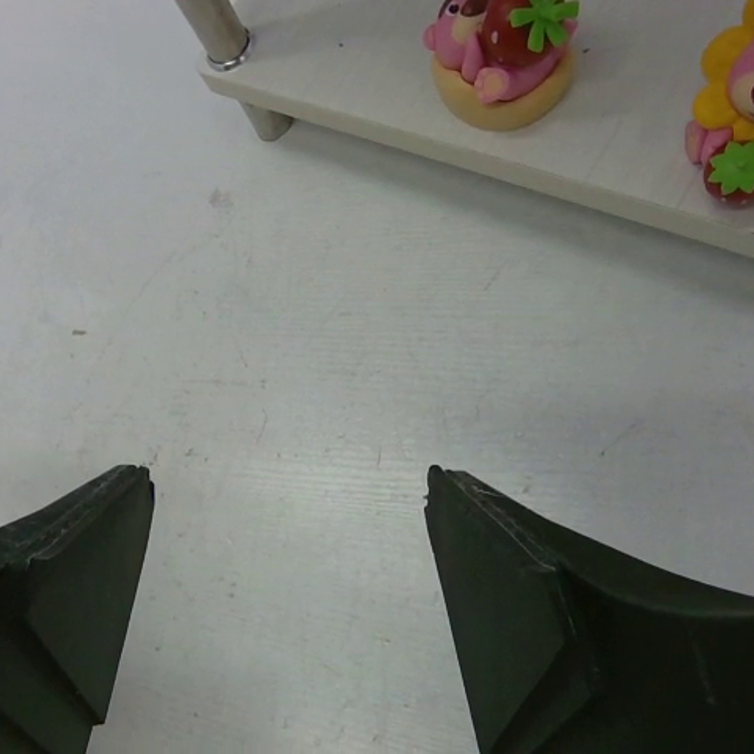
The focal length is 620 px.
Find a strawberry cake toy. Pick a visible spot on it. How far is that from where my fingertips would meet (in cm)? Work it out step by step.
Where the fingertips would meet: at (278, 453), depth ~ 14.9 cm
Strawberry cake toy: at (501, 51), depth ~ 23.2 cm
Ahead = object depth - fingertip depth = 23.2 - 14.9 = 8.3 cm
Right of the fingertips ~ 8.3 cm
Down from the fingertips ~ -14.1 cm
Distance = sqrt(ahead**2 + right**2 + down**2) = sqrt(8.3**2 + 8.3**2 + (-14.1)**2) = 18.3 cm
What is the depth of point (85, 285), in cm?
42.6
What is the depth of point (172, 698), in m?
0.312
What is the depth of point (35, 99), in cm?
51.7
